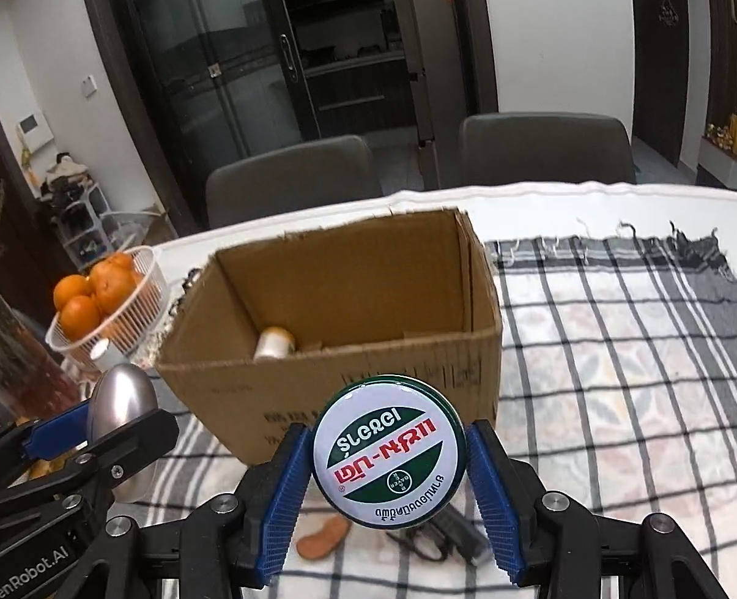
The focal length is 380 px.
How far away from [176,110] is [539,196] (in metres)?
1.622

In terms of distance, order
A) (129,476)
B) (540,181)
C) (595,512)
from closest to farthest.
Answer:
1. (129,476)
2. (595,512)
3. (540,181)

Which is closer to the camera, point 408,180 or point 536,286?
point 536,286

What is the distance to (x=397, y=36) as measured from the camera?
2836 mm

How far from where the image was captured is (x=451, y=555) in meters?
0.231

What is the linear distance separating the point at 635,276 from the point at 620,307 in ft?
0.235

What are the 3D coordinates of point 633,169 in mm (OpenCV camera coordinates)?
(533, -281, 600)

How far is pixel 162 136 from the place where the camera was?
1.510 meters

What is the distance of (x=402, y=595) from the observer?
0.703ft

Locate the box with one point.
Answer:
[480,304]

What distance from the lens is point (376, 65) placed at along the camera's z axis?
2798 millimetres

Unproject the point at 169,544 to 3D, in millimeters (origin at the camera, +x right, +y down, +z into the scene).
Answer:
(-43, 50, 59)

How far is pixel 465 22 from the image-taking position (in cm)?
110.3

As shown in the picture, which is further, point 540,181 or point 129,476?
point 540,181

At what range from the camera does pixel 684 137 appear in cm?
190.1

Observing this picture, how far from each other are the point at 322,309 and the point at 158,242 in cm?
165.3

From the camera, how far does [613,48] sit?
967 millimetres

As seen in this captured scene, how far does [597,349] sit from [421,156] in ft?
5.073
